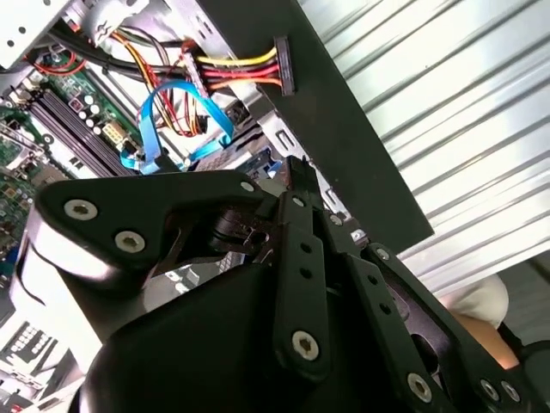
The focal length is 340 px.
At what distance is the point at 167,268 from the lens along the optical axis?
98 millimetres

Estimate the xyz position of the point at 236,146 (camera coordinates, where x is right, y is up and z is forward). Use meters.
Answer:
(-0.028, 0.044, 0.255)

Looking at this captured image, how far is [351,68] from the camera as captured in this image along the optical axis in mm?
332

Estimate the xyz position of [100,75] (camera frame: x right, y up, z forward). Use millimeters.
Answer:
(-167, 125, 326)

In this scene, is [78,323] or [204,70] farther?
[204,70]

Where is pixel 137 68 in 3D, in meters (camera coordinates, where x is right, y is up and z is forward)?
(-0.113, 0.113, 0.281)

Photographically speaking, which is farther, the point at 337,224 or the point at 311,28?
the point at 311,28

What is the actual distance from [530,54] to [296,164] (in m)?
0.312

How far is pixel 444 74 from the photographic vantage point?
333 millimetres

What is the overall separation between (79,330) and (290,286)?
0.146 ft

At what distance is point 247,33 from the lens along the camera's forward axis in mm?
157

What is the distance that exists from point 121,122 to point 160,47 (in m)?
0.090

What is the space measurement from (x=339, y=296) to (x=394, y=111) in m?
0.305

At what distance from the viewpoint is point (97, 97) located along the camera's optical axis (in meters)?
0.328

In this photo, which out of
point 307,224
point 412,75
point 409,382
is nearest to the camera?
point 409,382

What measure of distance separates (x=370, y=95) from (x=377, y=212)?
0.185 metres

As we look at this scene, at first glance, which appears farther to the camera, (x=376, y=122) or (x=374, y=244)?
(x=376, y=122)

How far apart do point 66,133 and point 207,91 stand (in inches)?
9.50

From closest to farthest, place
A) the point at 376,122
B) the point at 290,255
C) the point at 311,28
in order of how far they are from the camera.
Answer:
the point at 290,255 < the point at 311,28 < the point at 376,122

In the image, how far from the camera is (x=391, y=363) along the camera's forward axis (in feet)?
0.228

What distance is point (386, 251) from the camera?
0.415 feet

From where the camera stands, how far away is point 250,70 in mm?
163

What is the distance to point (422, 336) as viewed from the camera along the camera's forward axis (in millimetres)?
104
